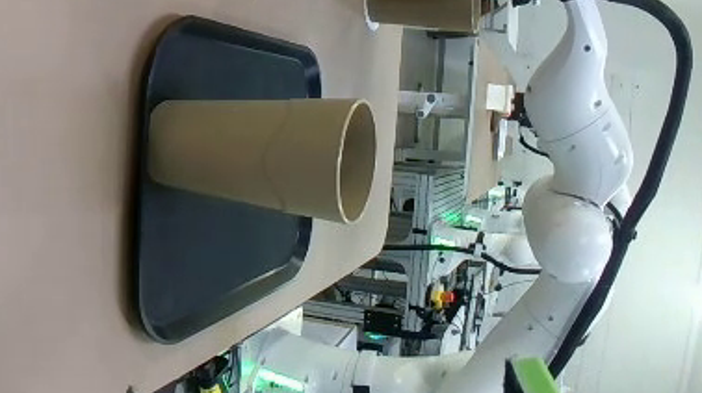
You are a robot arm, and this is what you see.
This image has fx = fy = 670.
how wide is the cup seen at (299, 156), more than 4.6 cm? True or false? True
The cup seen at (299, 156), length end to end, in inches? 6.6 in
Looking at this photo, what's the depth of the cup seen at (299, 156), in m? 0.427 m
